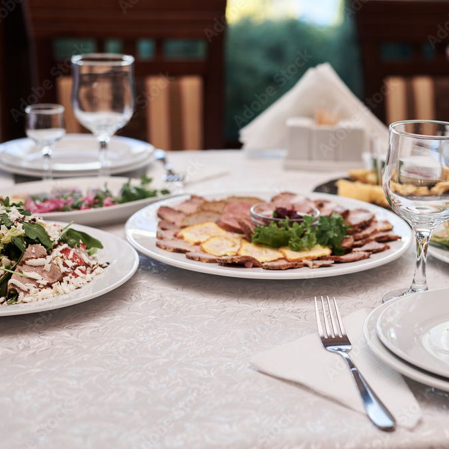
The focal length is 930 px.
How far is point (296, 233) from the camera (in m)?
1.128
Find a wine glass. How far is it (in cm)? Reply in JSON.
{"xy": [426, 181], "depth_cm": 96.8}
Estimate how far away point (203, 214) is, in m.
1.237
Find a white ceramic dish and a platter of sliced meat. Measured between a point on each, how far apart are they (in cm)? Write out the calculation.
White ceramic dish: pixel (149, 226), depth ≈ 119.9 cm
Platter of sliced meat: pixel (234, 230), depth ≈ 118.3 cm
Offset across the image ≈ 11.1 cm
Depth offset = 119.9 − 118.3 = 1.6 cm
Total distance = √(offset across the image² + depth offset²) = √(11.1² + 1.6²) = 11.2 cm
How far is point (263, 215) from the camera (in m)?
1.163
